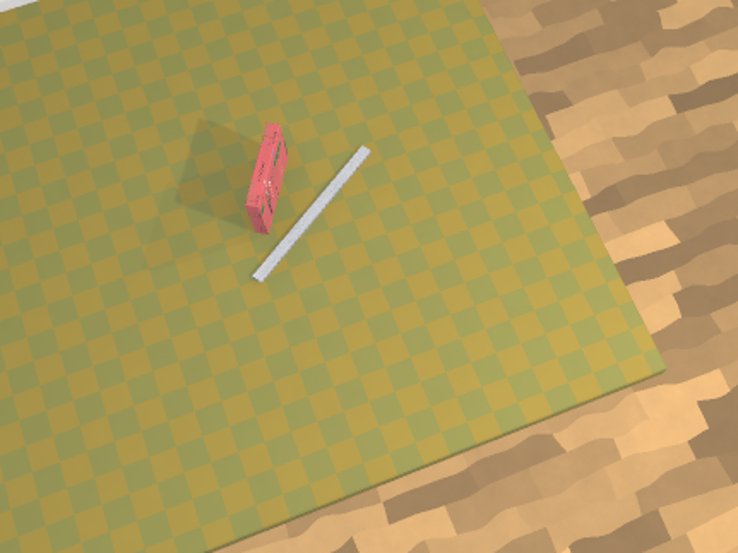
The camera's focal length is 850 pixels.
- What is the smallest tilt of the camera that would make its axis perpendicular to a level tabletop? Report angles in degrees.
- 22°
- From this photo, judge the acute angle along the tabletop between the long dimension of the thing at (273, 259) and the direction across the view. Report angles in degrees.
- 53°
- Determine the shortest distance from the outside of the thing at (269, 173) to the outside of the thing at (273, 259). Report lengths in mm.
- 21 millimetres
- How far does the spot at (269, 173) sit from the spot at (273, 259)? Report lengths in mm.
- 107 millimetres
